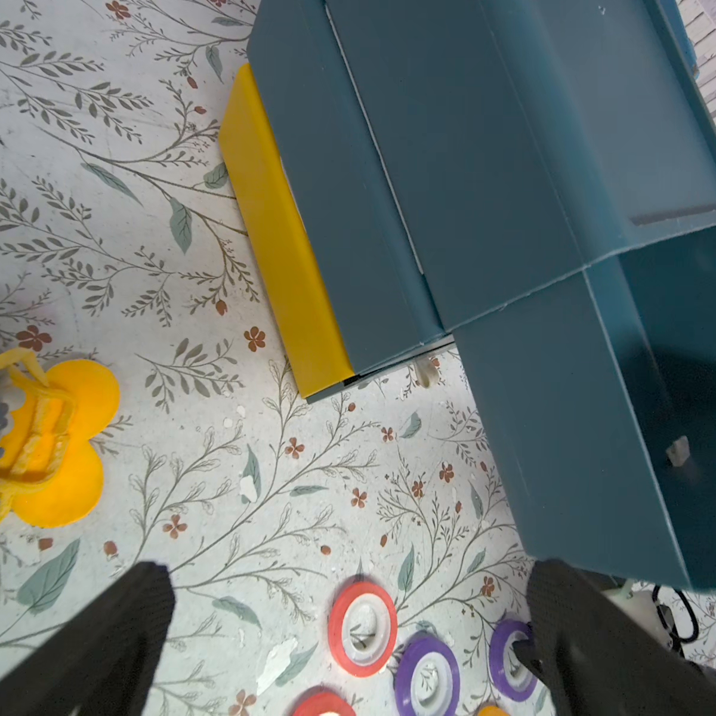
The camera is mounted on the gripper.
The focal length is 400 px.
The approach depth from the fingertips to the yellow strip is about 19.5 cm.
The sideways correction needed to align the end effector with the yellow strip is 4.7 cm left.
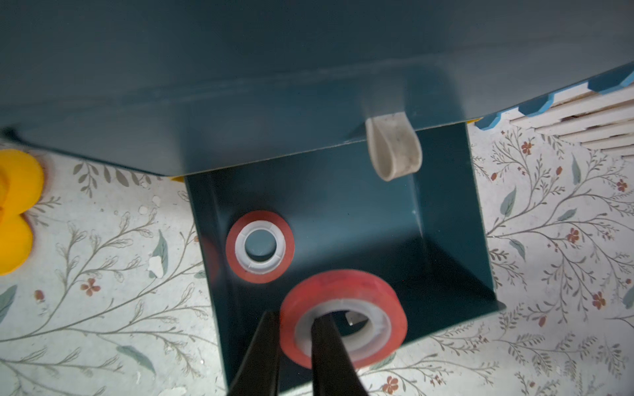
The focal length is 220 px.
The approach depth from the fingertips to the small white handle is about 1.1 cm.
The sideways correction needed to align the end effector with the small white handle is 3.1 cm right.
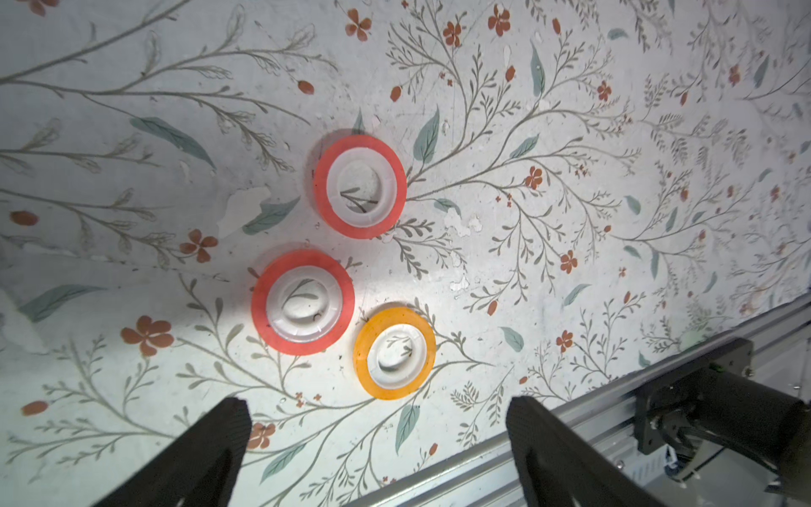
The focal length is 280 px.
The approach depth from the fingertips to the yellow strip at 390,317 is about 7.5 cm.
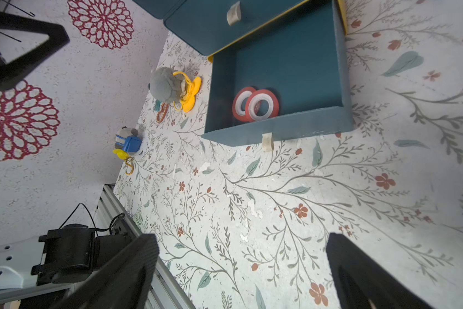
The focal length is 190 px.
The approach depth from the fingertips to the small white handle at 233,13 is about 16.8 cm.
